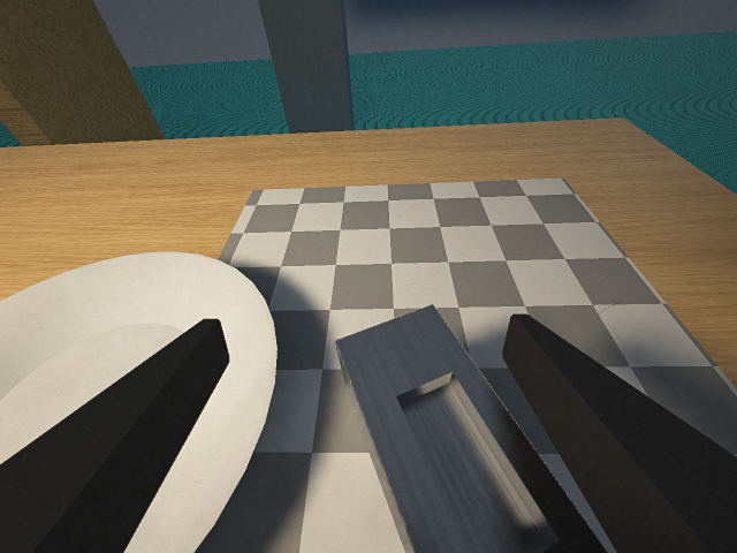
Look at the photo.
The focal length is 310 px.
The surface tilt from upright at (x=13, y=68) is 0°.
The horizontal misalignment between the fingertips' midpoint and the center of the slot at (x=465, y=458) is 1.7 in.
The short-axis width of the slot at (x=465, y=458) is 0.8 in.
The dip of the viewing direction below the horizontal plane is 47°.
